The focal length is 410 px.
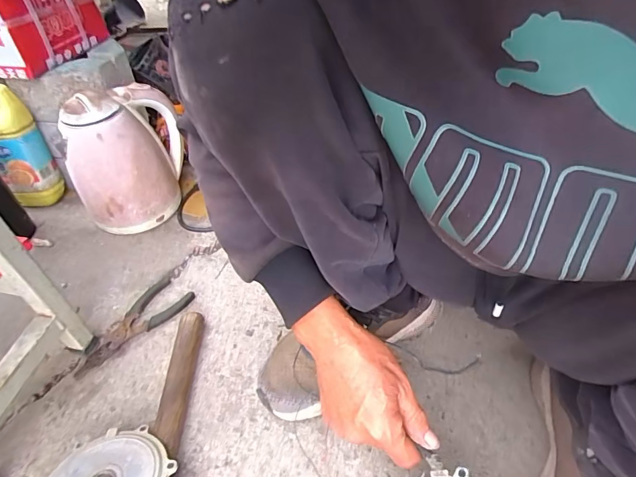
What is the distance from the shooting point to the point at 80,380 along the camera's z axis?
0.528m

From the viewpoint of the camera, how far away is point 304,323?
372mm

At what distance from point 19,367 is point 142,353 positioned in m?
0.142

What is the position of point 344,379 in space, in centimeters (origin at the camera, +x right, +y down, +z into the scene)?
(2.3, 12.2, 35.9)

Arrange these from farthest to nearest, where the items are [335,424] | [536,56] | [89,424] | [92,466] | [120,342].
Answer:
[120,342], [89,424], [92,466], [335,424], [536,56]

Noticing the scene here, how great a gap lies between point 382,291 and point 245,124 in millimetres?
227

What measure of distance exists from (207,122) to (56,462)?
456 millimetres

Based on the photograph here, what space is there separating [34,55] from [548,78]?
0.789 meters

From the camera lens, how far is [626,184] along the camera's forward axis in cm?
18.8

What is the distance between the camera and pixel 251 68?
0.199 m

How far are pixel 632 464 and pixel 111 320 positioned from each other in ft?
1.973

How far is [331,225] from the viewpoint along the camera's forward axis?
0.277m

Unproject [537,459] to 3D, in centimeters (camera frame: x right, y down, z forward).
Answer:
(24.2, 24.4, 45.8)

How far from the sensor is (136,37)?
160.5cm

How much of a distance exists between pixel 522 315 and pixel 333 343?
16.2 cm

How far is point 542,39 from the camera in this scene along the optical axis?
17.8 cm

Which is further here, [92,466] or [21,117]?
[21,117]

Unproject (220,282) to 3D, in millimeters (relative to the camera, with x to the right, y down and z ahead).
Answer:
(-154, 70, 654)

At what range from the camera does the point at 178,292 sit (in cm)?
63.5

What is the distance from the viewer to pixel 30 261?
0.445 m

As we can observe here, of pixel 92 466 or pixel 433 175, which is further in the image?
pixel 92 466

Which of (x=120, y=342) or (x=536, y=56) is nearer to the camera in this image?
(x=536, y=56)

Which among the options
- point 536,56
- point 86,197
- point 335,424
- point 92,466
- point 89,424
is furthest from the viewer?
point 86,197
